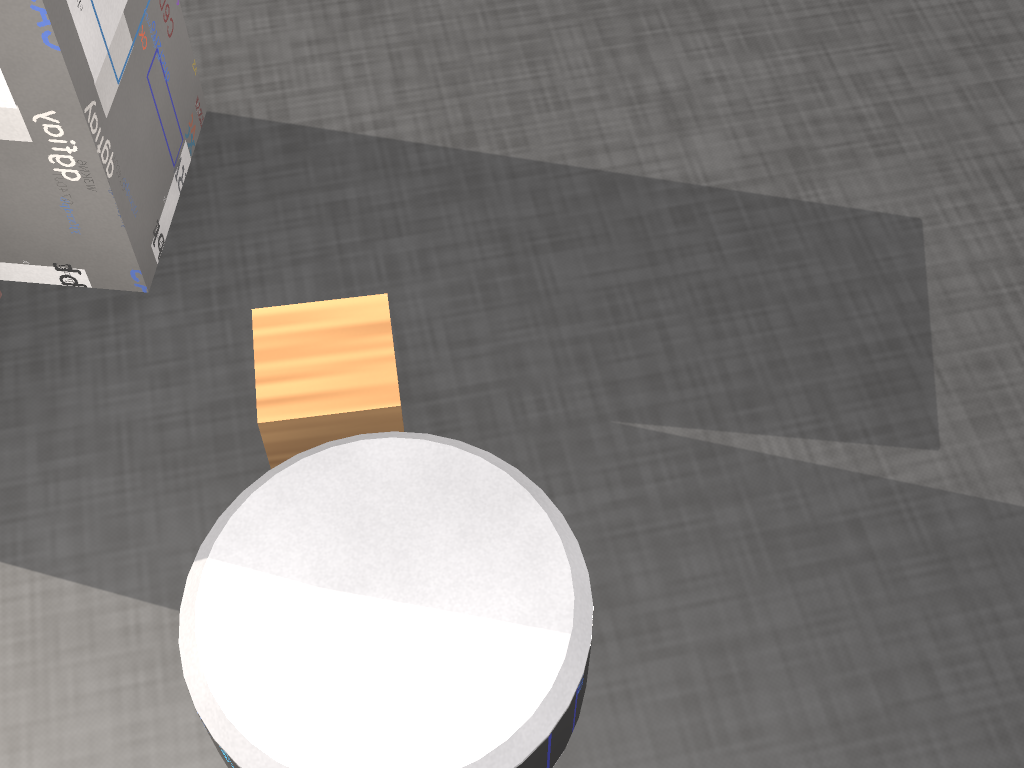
How much farther off is the point at column 210, row 282 than the can at column 389, row 613?
9.1 centimetres

how far away is the cube at column 324, row 373 from the camera in this shot
31.2 centimetres

How far from the cube at column 324, row 373 is the can at column 389, row 613?
6.3 centimetres

Is the point at column 783, row 734 at less than 60 centimetres from the camera?
Yes

Find out if the point at column 341, row 358 is farther than 70 centimetres from the camera
No

The point at column 149, row 263 is it farther from camera than the point at column 478, row 522?
Yes

Estimate, in the real 3D scene, the distance from the point at column 210, row 282 to the point at column 354, row 337.
6.9 centimetres

the depth at the point at column 158, row 579?
31.8 centimetres

